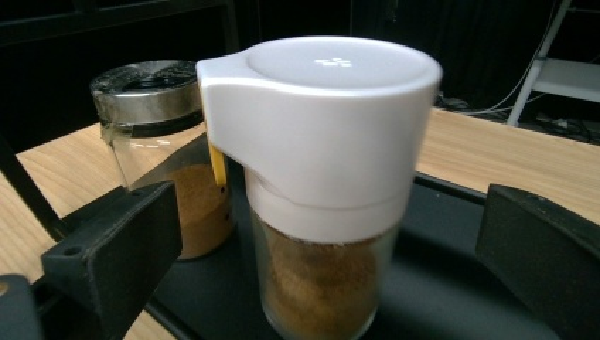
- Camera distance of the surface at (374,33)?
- 1164 mm.
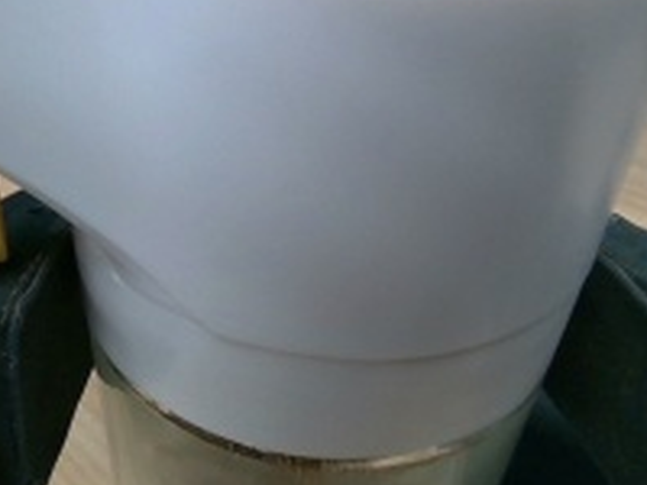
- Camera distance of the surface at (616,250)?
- 80 mm.
